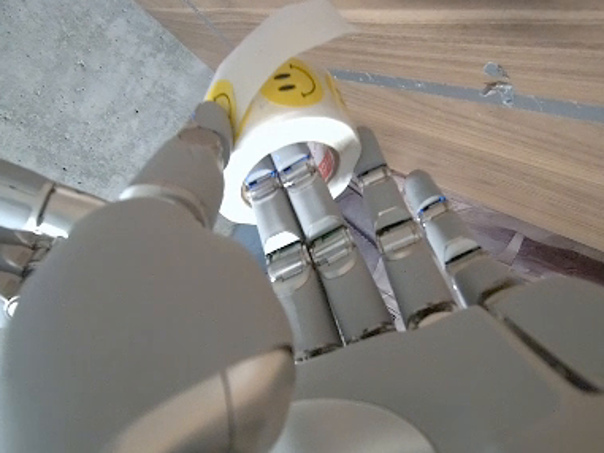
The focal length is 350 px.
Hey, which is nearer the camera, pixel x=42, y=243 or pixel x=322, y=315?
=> pixel x=322, y=315
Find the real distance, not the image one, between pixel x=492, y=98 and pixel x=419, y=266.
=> 22.6 centimeters
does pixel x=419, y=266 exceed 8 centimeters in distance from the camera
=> yes
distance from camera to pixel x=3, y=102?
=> 58.4 centimeters
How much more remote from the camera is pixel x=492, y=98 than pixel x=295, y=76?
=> 13.8 centimeters
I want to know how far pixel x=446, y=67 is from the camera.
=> 27.9 centimeters
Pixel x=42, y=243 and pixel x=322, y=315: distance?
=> 18.2 centimeters
